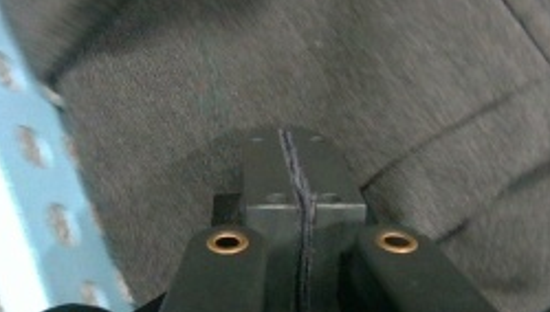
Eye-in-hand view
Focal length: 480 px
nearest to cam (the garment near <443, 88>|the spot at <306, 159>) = the spot at <306, 159>
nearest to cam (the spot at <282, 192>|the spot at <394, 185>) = the spot at <282, 192>
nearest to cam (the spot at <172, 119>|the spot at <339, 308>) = the spot at <339, 308>
